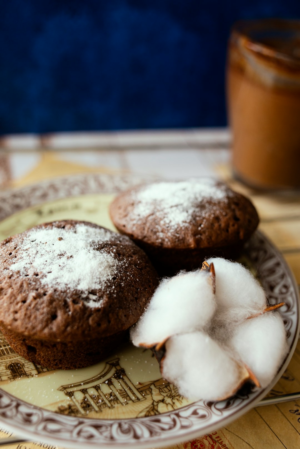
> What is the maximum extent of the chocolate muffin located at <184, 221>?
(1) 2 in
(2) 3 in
(2) 3 in
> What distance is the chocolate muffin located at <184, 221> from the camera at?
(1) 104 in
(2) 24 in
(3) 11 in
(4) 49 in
(3) 11 in
